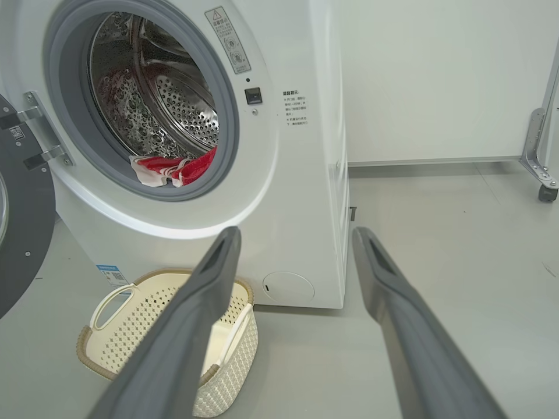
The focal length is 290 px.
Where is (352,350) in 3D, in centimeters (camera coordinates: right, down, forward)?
(13.9, 26.8, 52.0)

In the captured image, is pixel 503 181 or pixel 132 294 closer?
pixel 132 294

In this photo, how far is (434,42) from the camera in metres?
0.800

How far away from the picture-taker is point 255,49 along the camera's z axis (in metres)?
0.377

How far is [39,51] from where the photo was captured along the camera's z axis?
17.60 inches

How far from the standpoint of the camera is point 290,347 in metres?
0.548

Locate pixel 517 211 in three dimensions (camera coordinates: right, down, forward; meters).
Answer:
(0.673, 0.005, 0.778)

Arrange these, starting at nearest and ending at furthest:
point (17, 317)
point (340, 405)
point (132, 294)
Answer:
point (340, 405), point (132, 294), point (17, 317)

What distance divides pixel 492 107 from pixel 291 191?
77.2cm

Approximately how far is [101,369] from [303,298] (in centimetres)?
37.2

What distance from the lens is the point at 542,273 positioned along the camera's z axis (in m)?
0.586

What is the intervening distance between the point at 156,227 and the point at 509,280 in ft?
2.477

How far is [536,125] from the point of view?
829mm

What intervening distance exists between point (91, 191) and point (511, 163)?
4.234 ft

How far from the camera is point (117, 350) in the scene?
0.525 meters

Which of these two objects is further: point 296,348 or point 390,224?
point 390,224

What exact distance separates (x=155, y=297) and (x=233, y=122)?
42.1 cm

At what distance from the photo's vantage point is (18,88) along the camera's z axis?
0.474m

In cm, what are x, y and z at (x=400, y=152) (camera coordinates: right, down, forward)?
(40.9, -19.3, 97.0)

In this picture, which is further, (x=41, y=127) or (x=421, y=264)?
(x=421, y=264)

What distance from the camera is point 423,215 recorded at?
2.765 feet

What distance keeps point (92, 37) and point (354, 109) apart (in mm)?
710

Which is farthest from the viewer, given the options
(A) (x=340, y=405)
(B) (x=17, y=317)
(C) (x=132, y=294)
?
(B) (x=17, y=317)
